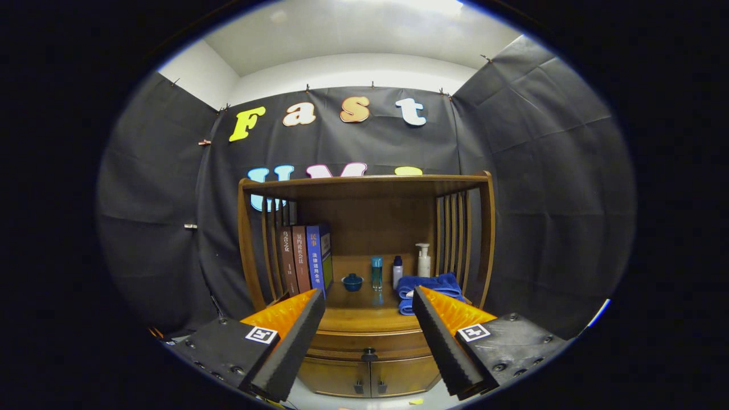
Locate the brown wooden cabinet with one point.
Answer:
(364, 375)

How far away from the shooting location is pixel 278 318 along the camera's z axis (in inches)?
3.38

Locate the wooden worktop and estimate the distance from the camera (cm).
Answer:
(364, 318), 40.8 cm

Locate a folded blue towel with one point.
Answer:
(429, 285)

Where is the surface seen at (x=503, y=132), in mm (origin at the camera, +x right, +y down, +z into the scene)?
(764, -517, 752)

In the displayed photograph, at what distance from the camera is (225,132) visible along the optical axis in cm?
101.3

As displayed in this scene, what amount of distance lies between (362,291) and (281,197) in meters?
0.440

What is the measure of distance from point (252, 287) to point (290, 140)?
107.0 centimetres

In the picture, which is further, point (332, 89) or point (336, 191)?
point (332, 89)

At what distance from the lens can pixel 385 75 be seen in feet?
3.980

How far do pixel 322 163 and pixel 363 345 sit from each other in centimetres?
105.3

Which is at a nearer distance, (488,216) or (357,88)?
(488,216)

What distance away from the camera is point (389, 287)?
2.006 feet

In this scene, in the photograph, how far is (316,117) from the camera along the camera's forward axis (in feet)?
3.569

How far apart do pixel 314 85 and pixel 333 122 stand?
23.17 inches

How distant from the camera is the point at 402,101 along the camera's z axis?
1.127 meters

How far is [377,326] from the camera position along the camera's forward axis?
367 mm

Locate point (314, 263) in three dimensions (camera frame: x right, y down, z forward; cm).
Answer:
(-16.3, 17.4, 52.3)

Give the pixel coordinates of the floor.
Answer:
[364, 403]

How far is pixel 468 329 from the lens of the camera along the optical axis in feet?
0.205

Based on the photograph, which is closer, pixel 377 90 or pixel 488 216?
pixel 488 216
